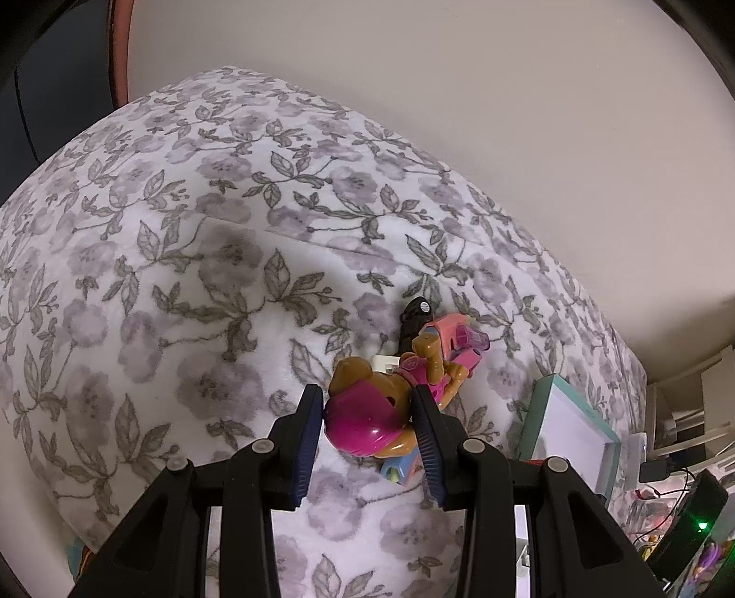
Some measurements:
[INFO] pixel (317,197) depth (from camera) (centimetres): 33
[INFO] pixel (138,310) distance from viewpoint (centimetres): 20
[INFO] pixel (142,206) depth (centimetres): 24
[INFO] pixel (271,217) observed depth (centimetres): 29
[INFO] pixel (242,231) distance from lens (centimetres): 26
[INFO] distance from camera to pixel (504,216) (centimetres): 45
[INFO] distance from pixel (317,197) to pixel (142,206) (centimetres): 21
